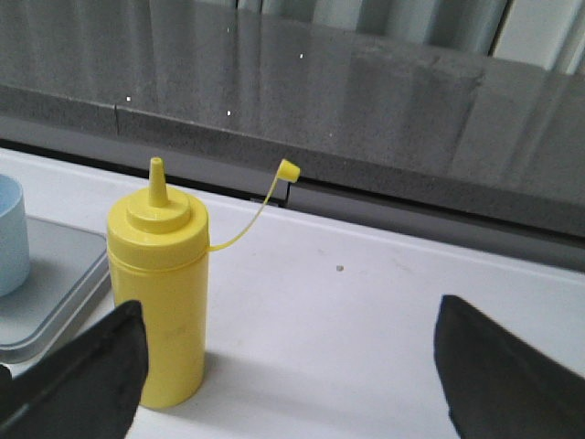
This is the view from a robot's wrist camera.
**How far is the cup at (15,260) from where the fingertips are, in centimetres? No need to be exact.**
32 cm.

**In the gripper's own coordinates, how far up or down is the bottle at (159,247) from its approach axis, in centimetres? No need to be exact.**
4 cm down.

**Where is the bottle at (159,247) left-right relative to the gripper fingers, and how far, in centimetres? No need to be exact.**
8 cm left.

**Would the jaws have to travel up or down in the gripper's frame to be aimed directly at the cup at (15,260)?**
Down.

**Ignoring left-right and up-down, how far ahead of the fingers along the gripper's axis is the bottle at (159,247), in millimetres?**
138 mm.

